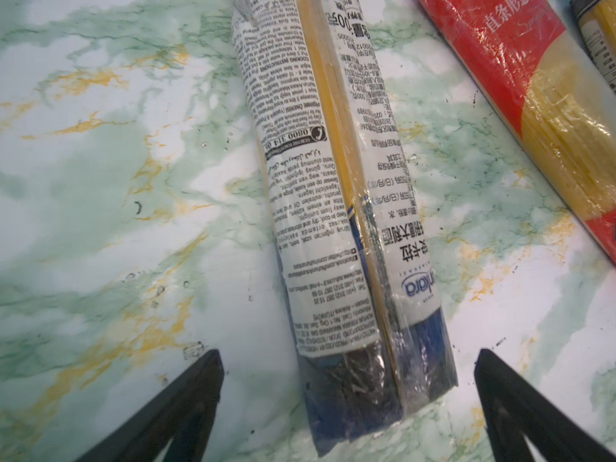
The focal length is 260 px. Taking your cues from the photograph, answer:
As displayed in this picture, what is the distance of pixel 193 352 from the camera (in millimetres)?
133

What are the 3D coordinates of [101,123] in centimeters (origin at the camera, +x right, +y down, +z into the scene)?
(-10.0, -5.0, 14.1)

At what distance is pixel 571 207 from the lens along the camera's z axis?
16.4 centimetres

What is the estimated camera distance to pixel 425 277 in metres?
0.120

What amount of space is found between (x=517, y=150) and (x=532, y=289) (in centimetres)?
9.5

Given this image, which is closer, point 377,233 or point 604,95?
point 377,233

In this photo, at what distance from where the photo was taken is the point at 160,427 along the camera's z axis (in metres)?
0.076

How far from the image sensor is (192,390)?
0.088m

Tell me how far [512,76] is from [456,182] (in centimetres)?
7.8

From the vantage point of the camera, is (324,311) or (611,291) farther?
(611,291)

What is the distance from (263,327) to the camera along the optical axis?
137mm

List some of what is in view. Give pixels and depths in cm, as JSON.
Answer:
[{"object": "marble table", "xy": [81, 200], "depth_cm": 13.6}]

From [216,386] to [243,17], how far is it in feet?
0.494

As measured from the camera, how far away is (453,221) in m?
0.156

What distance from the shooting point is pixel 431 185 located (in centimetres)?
15.7

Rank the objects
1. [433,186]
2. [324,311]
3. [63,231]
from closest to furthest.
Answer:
[324,311] < [63,231] < [433,186]

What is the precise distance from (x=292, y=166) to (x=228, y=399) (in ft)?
0.345

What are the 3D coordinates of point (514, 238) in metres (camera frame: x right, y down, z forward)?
(0.143, 0.005, 0.159)
